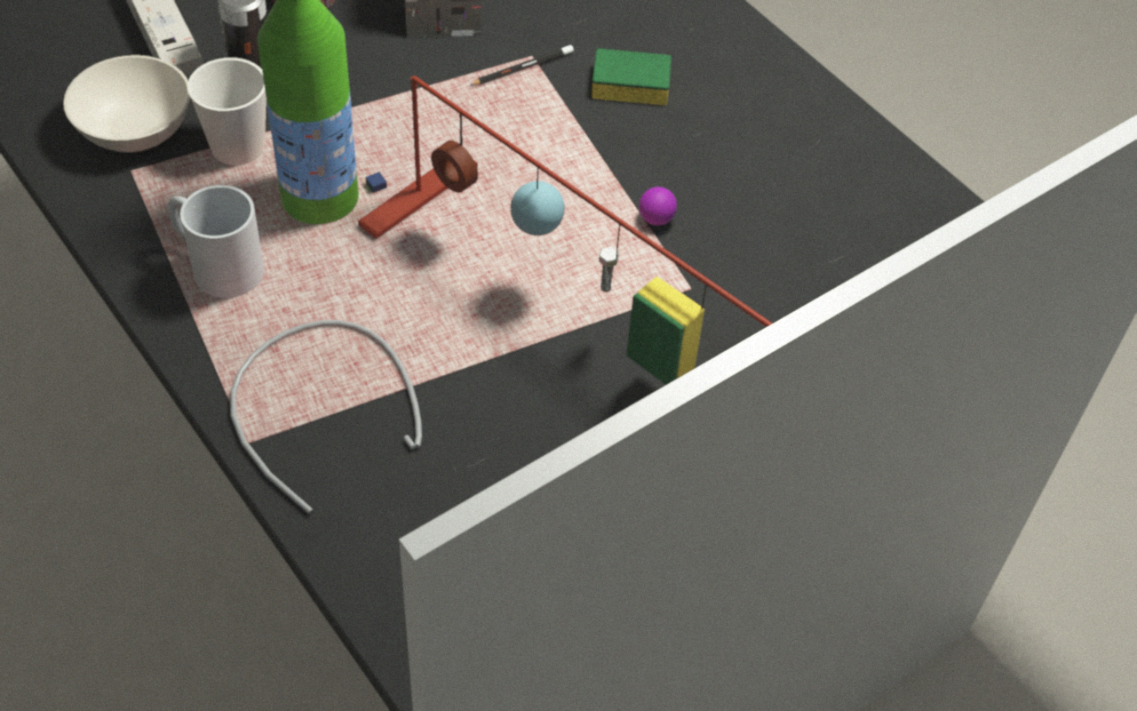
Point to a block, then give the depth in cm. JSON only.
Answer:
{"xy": [376, 182], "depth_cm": 175.0}

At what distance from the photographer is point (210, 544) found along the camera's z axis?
229.8 cm

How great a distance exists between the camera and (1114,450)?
97.61 inches

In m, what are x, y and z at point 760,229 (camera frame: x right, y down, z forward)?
(0.219, -0.143, 1.749)

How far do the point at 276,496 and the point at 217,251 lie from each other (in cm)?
27.4

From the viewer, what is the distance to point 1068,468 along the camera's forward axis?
2.453 meters

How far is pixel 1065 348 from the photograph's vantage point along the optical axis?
1.618 meters

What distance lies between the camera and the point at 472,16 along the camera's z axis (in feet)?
6.262

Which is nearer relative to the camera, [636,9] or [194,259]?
[194,259]

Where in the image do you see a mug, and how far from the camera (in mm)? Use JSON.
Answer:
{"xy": [225, 254], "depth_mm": 1597}

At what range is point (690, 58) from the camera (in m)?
1.925

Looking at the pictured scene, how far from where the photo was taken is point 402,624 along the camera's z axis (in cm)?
142.1

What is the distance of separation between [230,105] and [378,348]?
14.96 inches

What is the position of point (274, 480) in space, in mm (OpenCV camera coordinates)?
(-288, 122, 1503)

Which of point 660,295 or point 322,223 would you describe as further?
point 322,223

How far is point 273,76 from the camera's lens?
5.126 feet

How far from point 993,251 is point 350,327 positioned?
0.678m

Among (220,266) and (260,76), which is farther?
(260,76)

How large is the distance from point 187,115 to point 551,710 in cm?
85.7
